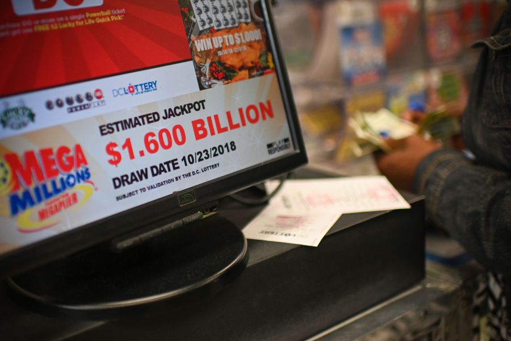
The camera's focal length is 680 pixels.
<question>How long is the monitor stand physically?</question>
<answer>It's about 8.9 inches long.</answer>
<question>what depth is the monitor stand at</question>
<answer>Roughly 25.9 inches.</answer>
